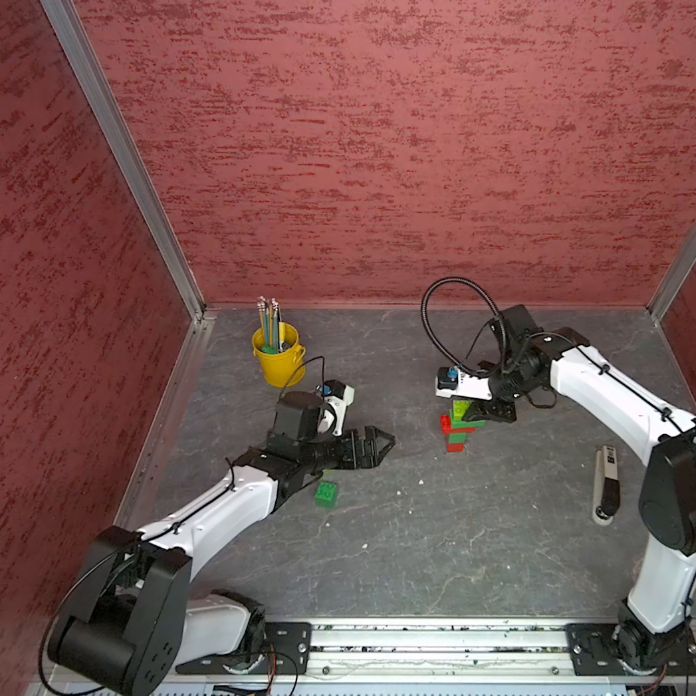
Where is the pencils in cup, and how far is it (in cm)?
(270, 324), 100.8 cm
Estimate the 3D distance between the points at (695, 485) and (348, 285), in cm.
89.9
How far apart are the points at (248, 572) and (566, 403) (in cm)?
71.6
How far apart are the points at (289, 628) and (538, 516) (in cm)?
47.4
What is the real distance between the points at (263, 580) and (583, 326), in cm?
90.5
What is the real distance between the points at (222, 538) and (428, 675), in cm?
42.9
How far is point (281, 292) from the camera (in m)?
1.236
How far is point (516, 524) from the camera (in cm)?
88.7
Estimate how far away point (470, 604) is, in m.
0.803
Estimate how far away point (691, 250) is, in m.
1.102
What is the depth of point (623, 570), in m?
0.838
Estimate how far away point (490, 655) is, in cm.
76.0
